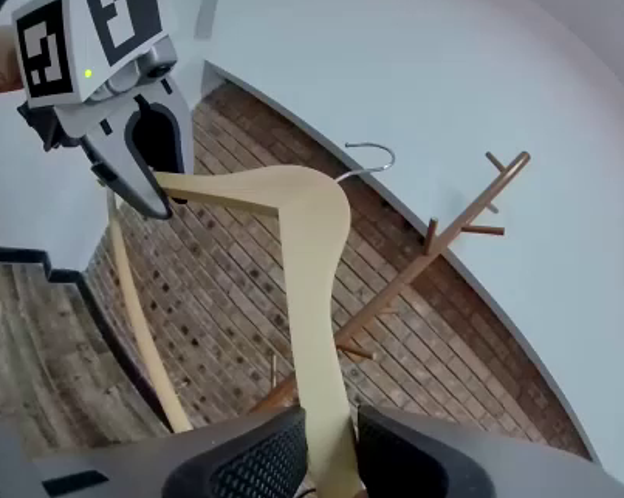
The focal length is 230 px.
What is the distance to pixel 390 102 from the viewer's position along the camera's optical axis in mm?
741

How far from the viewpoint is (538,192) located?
592mm

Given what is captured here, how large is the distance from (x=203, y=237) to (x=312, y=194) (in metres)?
0.908

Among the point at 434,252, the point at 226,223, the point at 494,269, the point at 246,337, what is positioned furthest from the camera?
the point at 226,223

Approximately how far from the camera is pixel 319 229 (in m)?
0.134

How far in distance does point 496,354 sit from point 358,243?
0.679m

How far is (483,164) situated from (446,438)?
858 mm

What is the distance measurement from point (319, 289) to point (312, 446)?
0.077m

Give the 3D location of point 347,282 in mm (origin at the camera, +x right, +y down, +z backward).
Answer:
(125, 117, -812)

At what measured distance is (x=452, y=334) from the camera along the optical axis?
0.703 m

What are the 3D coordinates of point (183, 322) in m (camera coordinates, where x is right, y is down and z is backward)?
(-0.546, 0.291, -0.900)

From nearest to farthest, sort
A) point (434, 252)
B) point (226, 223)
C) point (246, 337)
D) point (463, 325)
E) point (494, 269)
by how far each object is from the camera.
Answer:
point (434, 252) < point (494, 269) < point (463, 325) < point (246, 337) < point (226, 223)

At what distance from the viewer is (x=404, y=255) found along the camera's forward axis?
0.786 metres

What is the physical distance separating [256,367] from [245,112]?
3.612 feet

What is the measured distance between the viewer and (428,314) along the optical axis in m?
0.735

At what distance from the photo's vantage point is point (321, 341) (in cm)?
10.5

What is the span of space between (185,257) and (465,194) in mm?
1070

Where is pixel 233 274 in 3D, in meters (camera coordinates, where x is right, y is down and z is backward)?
(-0.305, 0.093, -0.887)

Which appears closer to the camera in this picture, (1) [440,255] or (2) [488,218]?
(2) [488,218]

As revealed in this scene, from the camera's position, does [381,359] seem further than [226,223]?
No

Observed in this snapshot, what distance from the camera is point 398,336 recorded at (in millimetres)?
744

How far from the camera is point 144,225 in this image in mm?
1020
